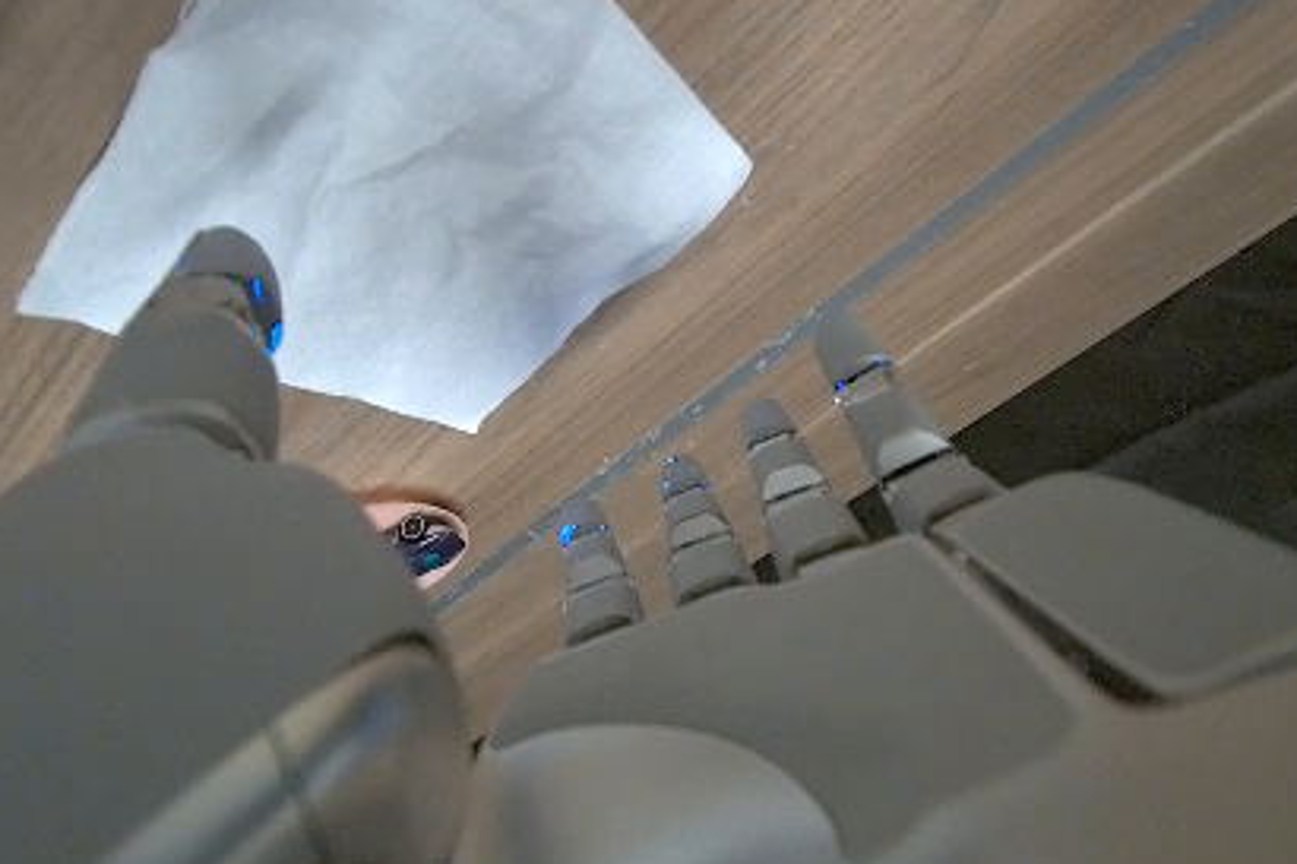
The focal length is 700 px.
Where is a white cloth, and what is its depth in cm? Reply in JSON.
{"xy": [409, 109], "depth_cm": 17.2}
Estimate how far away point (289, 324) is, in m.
0.212
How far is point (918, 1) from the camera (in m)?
0.209
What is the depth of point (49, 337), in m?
0.187
